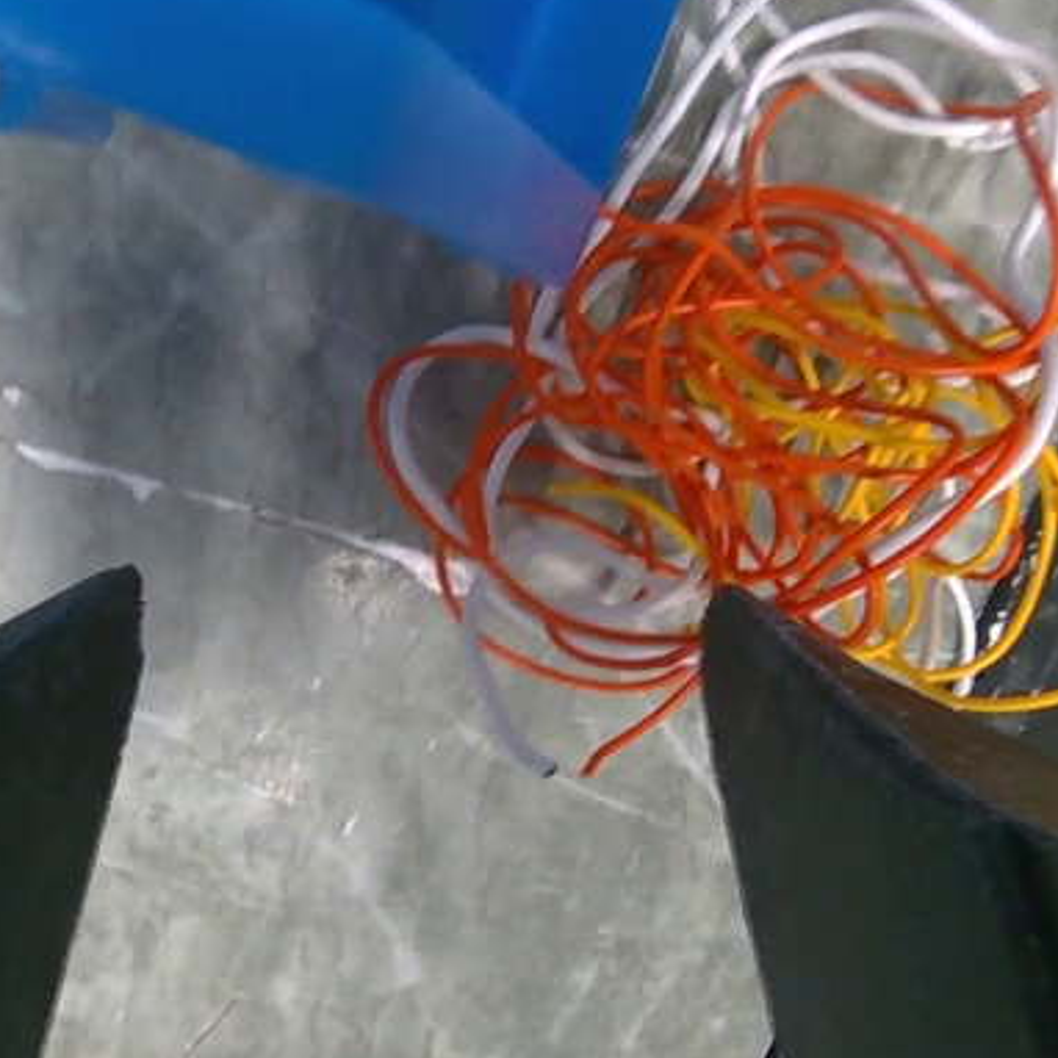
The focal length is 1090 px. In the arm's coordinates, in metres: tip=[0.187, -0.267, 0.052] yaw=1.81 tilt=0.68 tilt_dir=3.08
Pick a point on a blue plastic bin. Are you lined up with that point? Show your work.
Blue plastic bin: pixel (314, 4)
Going straight down, the gripper lands at: (374, 519)
Offset right in the image ≈ -0.019 m
Offset up in the image ≈ 0.063 m
Image right, in the arm's axes = (cos(yaw), sin(yaw)) = (cos(1.81), sin(1.81)) = (-0.237, 0.972)
Image up, in the arm's axes = (-sin(yaw), cos(yaw)) = (-0.972, -0.237)
Move = offset right · image right + offset up · image up = -0.019 · (-0.237, 0.972) + 0.063 · (-0.972, -0.237) = (-0.057, -0.033) m
New position = tip + move = (0.187, -0.267) + (-0.057, -0.033) = (0.130, -0.300) m
Distance to move = √((-0.057)² + (-0.033)²) = 0.066 m
Lined up (within 0.02 m)? 0.066 ≥ 0.02, so no
